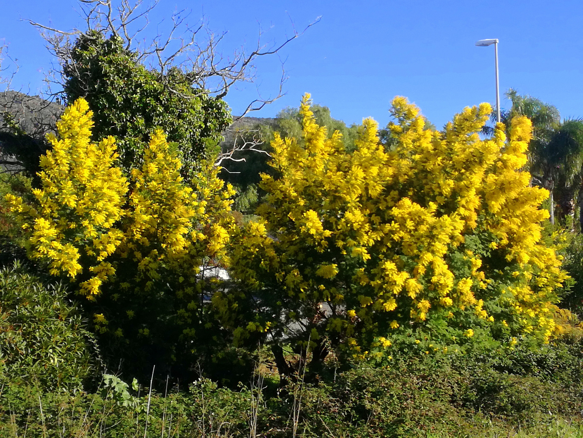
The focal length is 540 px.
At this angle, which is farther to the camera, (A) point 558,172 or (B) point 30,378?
(A) point 558,172

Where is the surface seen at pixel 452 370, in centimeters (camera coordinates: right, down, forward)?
(173, 162, 583)

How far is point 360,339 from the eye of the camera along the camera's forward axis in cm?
647

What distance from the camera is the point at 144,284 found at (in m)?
7.46

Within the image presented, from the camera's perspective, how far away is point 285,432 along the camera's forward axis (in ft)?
15.1

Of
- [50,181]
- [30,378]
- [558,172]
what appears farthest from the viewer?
[558,172]

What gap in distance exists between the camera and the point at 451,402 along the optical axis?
5.62m

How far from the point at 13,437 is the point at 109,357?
3067 mm

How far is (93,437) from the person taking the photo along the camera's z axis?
423 centimetres

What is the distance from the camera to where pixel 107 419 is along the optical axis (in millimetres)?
4625

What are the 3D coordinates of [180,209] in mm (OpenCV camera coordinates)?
(-1519, -125, 7445)

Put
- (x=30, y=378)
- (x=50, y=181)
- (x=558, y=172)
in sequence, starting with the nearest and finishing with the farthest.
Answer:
(x=30, y=378)
(x=50, y=181)
(x=558, y=172)

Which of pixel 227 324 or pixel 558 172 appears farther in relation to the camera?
pixel 558 172

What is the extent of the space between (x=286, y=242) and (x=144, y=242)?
2.02 m

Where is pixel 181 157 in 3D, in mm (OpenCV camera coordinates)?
(-2231, -1241, 10977)

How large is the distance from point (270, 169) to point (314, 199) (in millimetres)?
22104

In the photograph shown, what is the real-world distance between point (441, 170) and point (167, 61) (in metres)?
7.54

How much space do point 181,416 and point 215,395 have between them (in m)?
0.63

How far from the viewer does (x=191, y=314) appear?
7426 mm

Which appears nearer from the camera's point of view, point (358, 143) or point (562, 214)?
point (358, 143)

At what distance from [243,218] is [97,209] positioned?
26.4ft

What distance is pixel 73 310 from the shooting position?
6.75 m

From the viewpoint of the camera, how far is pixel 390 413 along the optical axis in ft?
16.0
